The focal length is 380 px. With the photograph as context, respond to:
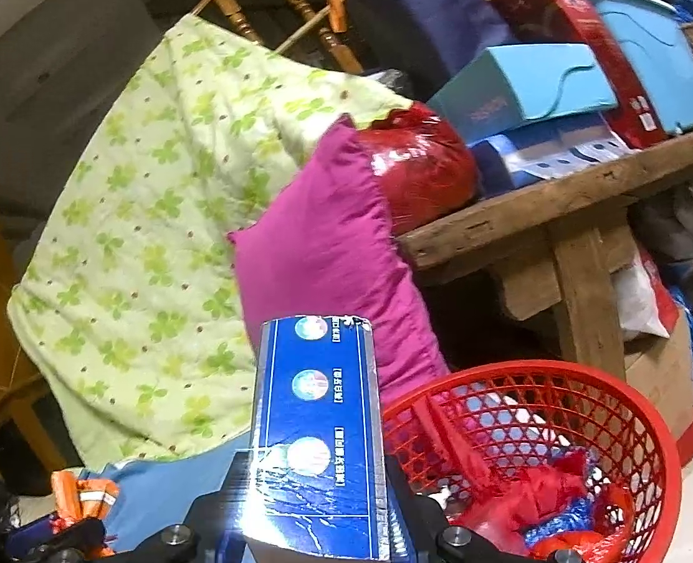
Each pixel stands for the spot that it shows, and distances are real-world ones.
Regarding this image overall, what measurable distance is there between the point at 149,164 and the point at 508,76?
110.5cm

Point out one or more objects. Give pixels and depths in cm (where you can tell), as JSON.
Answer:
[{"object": "basket", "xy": [648, 439]}, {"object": "wooden table", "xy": [573, 196], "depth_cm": 40.5}, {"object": "blue box", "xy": [321, 426], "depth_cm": 10.4}]

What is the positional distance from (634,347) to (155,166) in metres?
1.366

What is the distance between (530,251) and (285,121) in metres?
0.498

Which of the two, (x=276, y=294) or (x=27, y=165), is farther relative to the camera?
(x=27, y=165)

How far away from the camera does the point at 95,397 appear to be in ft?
3.058

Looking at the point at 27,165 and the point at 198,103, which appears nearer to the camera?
the point at 198,103

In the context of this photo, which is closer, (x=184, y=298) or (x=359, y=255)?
(x=359, y=255)

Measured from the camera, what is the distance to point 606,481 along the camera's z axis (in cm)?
20.0

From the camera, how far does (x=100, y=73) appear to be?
239.3 cm

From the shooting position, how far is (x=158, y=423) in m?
0.919

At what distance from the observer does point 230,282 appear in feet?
3.615

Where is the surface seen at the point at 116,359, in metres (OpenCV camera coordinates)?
(-0.727, 0.220, 1.038)

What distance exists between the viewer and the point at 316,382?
0.379 ft

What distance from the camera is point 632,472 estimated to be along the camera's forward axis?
172 millimetres

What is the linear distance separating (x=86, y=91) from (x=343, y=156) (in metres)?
3.418

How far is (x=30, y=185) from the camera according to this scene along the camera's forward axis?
270.8 cm

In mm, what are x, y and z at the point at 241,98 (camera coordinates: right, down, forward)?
(-253, -488, 889)
